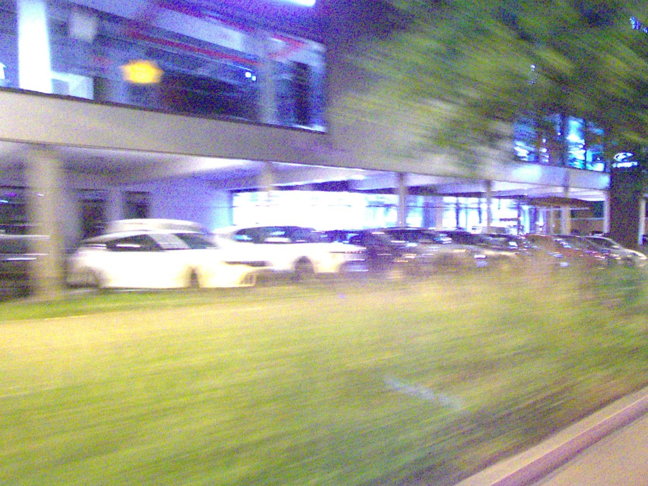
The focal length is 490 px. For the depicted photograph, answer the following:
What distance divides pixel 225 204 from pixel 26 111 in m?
18.0

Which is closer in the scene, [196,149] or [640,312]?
[640,312]

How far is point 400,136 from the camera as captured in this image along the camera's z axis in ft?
19.5

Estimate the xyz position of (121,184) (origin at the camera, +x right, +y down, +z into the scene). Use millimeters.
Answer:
(-10097, -2795, 24743)

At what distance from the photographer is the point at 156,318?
706 cm

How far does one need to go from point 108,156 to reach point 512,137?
15356mm

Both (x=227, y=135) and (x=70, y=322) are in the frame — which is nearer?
(x=70, y=322)

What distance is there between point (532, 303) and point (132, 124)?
413 inches

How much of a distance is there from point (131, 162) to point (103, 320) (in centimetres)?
1400

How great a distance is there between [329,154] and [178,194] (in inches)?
531

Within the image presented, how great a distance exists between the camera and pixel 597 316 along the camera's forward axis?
5.40m

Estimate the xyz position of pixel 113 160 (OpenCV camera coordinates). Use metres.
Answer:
(-8.04, -3.04, 19.02)

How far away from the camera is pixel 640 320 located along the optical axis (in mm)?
5299

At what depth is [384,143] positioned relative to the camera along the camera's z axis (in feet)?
19.6

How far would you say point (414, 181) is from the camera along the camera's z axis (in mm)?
25179

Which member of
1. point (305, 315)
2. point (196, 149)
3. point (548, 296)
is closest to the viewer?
point (548, 296)

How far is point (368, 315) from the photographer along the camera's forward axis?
7.75 m

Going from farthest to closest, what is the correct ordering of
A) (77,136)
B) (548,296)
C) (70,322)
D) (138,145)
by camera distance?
(138,145) > (77,136) > (70,322) > (548,296)

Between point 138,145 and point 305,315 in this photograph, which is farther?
point 138,145

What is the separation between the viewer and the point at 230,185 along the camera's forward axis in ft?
89.2

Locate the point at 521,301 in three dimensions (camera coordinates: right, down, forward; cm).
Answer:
(222, 63, 537)

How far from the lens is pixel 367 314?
7909mm

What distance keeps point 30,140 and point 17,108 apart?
26.1 inches
